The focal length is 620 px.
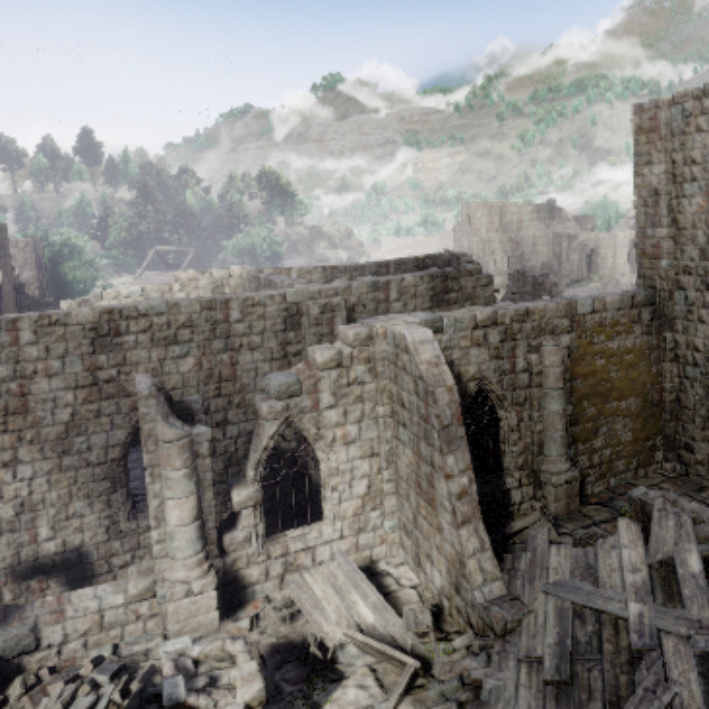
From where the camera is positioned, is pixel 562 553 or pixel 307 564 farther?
pixel 307 564

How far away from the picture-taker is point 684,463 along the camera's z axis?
19.4 metres

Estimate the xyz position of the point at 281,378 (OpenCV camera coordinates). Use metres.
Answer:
(-1.60, 0.49, 14.97)

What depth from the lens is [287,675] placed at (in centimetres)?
1301

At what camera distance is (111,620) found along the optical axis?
14.5 metres

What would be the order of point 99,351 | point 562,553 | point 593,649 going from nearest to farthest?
point 593,649
point 562,553
point 99,351

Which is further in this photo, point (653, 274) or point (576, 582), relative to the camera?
point (653, 274)

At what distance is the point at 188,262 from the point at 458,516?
6366 centimetres

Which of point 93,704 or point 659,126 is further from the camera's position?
point 659,126

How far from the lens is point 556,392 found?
1712 cm

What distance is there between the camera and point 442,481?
13420 mm

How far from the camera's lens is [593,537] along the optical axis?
15632 mm

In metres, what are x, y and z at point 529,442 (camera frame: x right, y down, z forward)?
(5.12, 2.48, 17.74)

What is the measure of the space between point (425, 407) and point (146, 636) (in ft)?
25.3

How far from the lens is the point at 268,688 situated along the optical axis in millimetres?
12726

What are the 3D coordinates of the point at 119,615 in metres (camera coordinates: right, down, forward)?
(-4.84, 5.40, 14.57)

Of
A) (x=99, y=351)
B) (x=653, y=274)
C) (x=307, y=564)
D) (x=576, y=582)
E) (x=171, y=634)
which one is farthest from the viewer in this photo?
(x=653, y=274)

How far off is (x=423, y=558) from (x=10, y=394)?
1075 cm

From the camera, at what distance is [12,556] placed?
17.1 m

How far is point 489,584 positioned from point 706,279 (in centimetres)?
1126

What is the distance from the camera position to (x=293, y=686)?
12689 millimetres

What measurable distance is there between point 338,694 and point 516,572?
4.13 meters

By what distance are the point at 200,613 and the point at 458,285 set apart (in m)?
12.1
